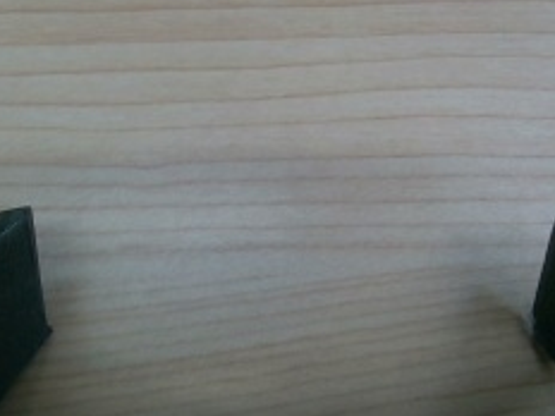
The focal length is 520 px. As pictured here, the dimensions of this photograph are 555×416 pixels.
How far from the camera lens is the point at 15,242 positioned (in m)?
0.075

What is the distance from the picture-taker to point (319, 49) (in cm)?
12.6

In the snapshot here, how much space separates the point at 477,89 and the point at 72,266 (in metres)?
0.098

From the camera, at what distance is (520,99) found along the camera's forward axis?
12.4 centimetres

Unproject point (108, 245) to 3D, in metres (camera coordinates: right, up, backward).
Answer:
(-0.034, -0.007, -0.102)

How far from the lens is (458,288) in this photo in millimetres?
104

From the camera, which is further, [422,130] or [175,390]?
[422,130]

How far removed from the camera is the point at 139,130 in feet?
0.372

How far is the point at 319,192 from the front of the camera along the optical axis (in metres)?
0.110

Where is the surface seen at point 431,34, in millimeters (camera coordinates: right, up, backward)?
(38, 42, -131)

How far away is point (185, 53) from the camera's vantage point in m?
0.123

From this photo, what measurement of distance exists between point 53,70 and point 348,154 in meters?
0.071

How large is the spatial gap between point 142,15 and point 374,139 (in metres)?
0.065

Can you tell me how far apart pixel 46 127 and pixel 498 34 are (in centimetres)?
11.0

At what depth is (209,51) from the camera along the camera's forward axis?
0.124 meters

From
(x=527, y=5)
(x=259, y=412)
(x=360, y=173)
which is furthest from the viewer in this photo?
(x=527, y=5)

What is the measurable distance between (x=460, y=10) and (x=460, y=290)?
74mm

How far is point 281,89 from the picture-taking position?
12.1 cm

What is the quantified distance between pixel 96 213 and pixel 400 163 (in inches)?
2.57

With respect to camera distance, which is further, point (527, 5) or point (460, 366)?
point (527, 5)

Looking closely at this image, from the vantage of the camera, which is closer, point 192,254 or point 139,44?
point 192,254

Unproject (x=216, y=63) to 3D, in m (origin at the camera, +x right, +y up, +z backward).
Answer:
(-0.015, 0.034, -0.122)

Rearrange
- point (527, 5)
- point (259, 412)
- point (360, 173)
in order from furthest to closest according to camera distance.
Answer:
point (527, 5) → point (360, 173) → point (259, 412)
